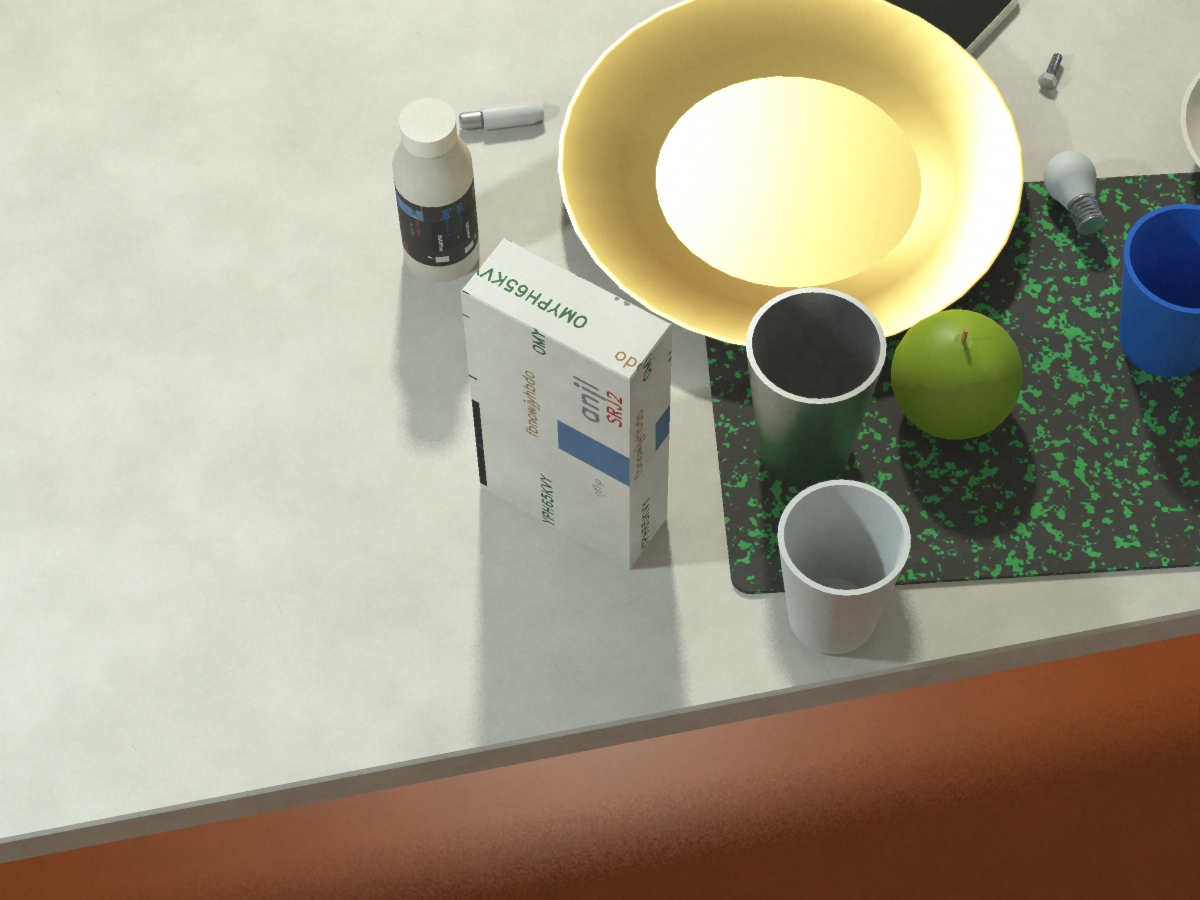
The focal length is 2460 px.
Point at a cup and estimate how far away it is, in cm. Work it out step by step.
Position in the image: (841, 556)
Edges: (778, 537), (891, 591)
Apparent size = √((891 - 778)² + (591 - 537)²) = 125 px
True size ≈ 6.2 cm
Distance = focal length × true size / apparent size = 2460 × 6.2 / 125 = 122.0 cm
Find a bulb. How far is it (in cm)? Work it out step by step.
Position in the image: (1075, 189)
Edges: (1058, 154), (1096, 231)
Apparent size = √((1096 - 1058)² + (231 - 154)²) = 86 px
True size ≈ 4.9 cm
Distance = focal length × true size / apparent size = 2460 × 4.9 / 86 = 140.2 cm
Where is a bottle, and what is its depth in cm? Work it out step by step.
Position in the image: (435, 193)
Edges: (396, 194), (473, 185)
Apparent size = √((473 - 396)² + (194 - 185)²) = 78 px
True size ≈ 4.2 cm
Distance = focal length × true size / apparent size = 2460 × 4.2 / 78 = 132.5 cm
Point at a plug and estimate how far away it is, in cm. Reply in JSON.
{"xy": [503, 116], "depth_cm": 143.3}
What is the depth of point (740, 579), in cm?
128.1
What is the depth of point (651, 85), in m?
1.440
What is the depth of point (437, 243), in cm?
135.5
